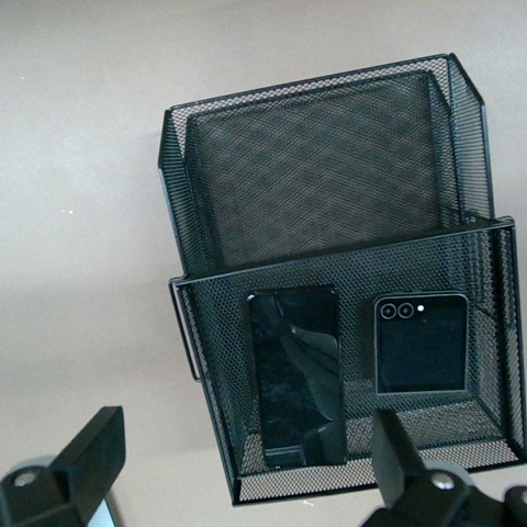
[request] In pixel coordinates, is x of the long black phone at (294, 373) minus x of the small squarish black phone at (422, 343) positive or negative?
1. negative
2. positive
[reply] 1.
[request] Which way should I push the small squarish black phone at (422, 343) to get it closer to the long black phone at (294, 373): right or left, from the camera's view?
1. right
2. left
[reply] 2.
